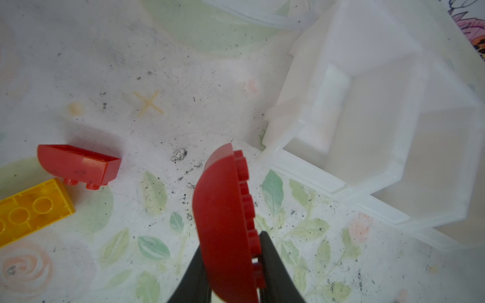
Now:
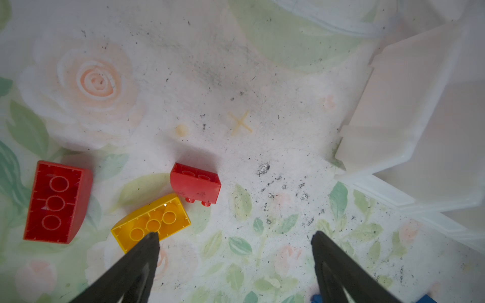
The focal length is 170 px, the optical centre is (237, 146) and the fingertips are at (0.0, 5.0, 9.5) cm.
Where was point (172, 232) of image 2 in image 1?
[46, 224]
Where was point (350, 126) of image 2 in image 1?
[272, 108]
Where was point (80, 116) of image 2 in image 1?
out of view
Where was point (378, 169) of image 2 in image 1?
[286, 141]
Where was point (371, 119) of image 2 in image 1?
[287, 96]
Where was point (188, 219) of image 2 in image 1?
[69, 207]
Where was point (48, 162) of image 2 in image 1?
out of view
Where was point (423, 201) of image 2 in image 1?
[351, 183]
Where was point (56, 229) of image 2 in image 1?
out of view
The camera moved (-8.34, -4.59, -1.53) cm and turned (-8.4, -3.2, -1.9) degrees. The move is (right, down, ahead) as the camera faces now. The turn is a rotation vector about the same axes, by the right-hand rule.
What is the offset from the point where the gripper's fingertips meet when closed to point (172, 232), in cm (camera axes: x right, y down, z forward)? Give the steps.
In image 1: (46, 224)
Lens distortion: small
Corrected for the turn = (46, 224) rotated by (8.4, 3.2, 1.9) degrees = (73, 187)
Disparity in x = 73 - 172 = -99 px
Pixels from centre = 73 - 237 = -164 px
Depth = (focal length · move right - pixels from centre · move ahead) / disparity = (170 · (-8.34) - (-164) · (-1.53)) / (-99) = (-1417.8 - 250.92) / (-99) = -1668.72 / (-99) = 16.9 cm
Right of the camera ≈ -6.4 cm
Down from the camera ≈ 8.0 cm
Offset = (right, down, depth) - fingertips = (-6.4, 8.0, 16.9) - (0.0, 5.0, 9.5) = (-6.4, 3.0, 7.4) cm
Between the fingers? no
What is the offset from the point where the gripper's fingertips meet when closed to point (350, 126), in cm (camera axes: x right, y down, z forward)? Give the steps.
In image 1: (272, 108)
Lens distortion: small
Corrected for the turn = (272, 108) rotated by (8.4, 3.2, 1.9) degrees = (286, 81)
Disparity in x = 286 - 350 = -64 px
Pixels from centre = 286 - 237 = 49 px
Depth = (focal length · move right - pixels from centre · move ahead) / disparity = (170 · (-8.34) - 49 · (-1.53)) / (-64) = (-1417.8 - (-74.97)) / (-64) = -1342.83 / (-64) = 21.0 cm
Right of the camera ≈ 14.0 cm
Down from the camera ≈ -2.3 cm
Offset = (right, down, depth) - fingertips = (14.0, -2.3, 21.0) - (0.0, 5.0, 9.5) = (14.0, -7.3, 11.5) cm
Between the fingers? no
